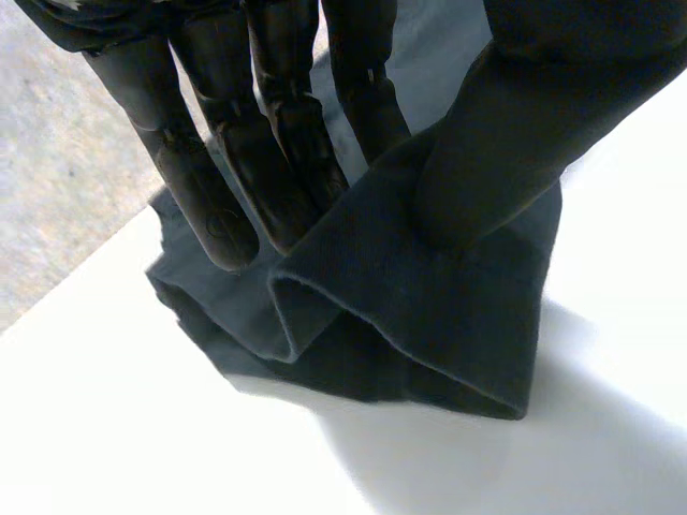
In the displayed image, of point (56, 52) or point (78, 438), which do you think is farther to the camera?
point (56, 52)

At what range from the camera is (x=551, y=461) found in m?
0.180

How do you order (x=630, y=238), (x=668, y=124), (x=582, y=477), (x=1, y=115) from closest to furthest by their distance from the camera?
(x=582, y=477), (x=630, y=238), (x=668, y=124), (x=1, y=115)

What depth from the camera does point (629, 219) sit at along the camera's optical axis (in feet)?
0.806

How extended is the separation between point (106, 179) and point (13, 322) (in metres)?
0.239

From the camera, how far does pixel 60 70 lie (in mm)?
549

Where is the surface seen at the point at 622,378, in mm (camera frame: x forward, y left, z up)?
(191, -127, -54)

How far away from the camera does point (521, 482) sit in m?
0.179

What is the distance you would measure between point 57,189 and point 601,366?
661 millimetres

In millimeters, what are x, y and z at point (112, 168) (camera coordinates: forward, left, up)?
(606, 336, 134)

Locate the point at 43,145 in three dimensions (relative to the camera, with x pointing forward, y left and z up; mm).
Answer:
(558, 403, 155)

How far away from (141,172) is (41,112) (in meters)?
0.138

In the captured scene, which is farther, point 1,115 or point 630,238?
point 1,115

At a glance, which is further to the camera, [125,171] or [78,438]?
[125,171]

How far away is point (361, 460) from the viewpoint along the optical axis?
217 mm

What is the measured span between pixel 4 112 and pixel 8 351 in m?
0.301

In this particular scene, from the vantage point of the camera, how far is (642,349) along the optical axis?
196 millimetres

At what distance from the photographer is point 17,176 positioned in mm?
552

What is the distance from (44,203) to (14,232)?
0.054 meters

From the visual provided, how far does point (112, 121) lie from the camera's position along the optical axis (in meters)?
0.593

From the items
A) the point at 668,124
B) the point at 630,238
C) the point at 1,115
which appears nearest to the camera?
the point at 630,238

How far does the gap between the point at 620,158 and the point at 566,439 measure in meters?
0.197

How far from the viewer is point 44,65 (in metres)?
0.540
